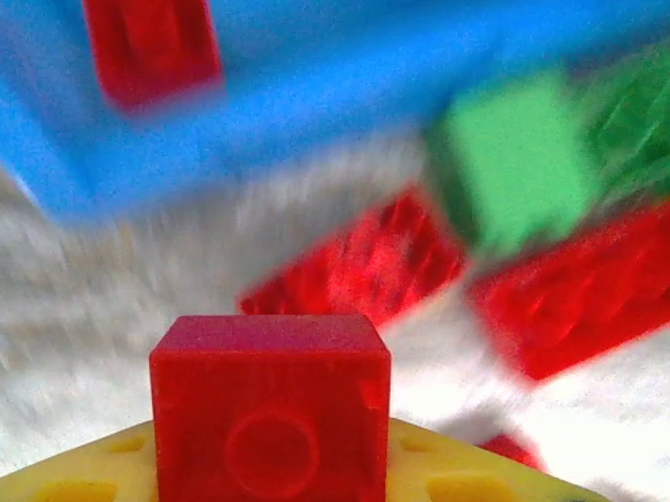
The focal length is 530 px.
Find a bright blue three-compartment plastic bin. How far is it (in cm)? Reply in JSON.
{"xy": [353, 29], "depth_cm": 17.6}
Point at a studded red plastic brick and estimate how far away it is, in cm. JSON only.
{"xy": [271, 402], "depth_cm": 6.2}
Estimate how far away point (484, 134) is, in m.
0.145
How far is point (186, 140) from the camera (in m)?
0.123
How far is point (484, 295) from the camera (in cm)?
15.8
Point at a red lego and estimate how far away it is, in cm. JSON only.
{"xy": [398, 255], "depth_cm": 15.7}
